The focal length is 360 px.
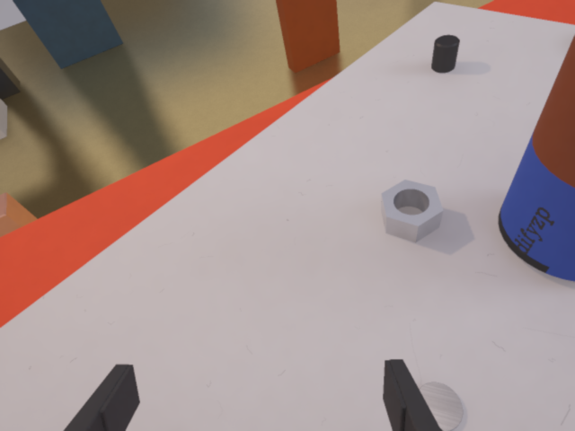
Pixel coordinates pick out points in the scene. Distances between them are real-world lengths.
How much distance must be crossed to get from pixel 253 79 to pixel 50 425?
2.086m

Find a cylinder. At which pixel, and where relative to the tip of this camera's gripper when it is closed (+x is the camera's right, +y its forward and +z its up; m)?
[445, 53], offset (0.141, 0.184, 0.191)

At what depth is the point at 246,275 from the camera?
225 millimetres

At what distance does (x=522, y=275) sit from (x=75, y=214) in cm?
31.6

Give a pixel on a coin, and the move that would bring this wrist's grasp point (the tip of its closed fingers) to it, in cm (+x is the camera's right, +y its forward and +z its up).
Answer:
(443,405), offset (7.9, 4.2, -3.0)

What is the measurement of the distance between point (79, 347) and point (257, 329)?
108mm

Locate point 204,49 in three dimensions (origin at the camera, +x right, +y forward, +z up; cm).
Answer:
(-55.7, 243.0, 111.1)

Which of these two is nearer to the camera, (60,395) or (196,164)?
(60,395)

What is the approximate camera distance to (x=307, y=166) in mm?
276

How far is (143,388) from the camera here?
0.633 ft

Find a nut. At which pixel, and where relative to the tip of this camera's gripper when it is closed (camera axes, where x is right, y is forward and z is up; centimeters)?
(412, 198), offset (8.9, 10.9, 6.5)

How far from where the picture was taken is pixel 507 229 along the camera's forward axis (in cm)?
19.8

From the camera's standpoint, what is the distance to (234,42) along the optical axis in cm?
241.4

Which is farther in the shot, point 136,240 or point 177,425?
point 136,240

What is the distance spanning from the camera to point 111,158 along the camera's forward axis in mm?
1845

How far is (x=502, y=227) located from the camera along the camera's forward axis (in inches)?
7.98

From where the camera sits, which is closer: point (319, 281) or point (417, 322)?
point (417, 322)

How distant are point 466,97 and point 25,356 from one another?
0.359 m

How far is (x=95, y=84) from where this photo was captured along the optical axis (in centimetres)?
239.8

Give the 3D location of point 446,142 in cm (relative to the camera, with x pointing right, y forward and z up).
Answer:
(11.6, 26.5, 5.4)
